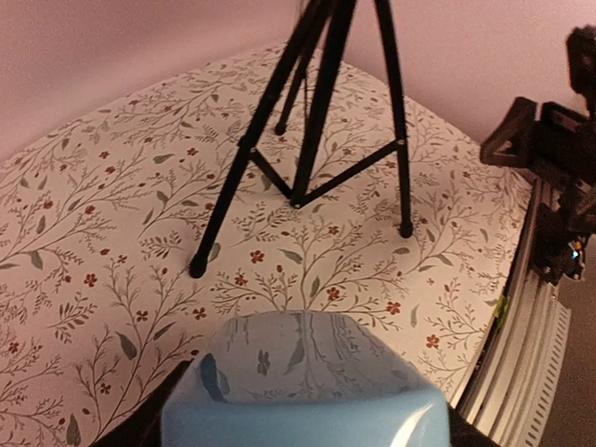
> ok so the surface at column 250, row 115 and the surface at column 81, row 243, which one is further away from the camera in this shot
The surface at column 250, row 115.
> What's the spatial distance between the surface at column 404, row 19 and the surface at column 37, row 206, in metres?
About 0.795 metres.
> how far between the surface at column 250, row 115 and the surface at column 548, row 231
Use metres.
About 0.570 metres.
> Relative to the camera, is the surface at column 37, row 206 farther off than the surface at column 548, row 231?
No.
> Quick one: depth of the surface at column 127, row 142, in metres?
About 0.444 metres.
